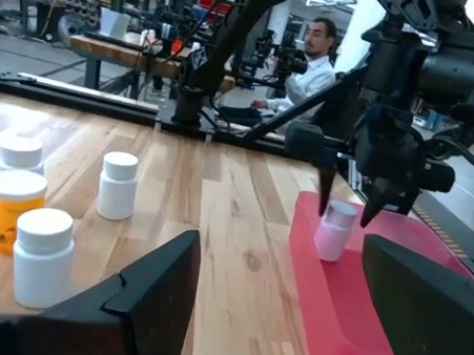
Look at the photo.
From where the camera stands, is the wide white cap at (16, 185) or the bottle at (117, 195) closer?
the wide white cap
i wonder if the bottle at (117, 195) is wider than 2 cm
yep
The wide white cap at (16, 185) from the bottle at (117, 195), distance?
11 cm
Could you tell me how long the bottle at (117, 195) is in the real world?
8 cm
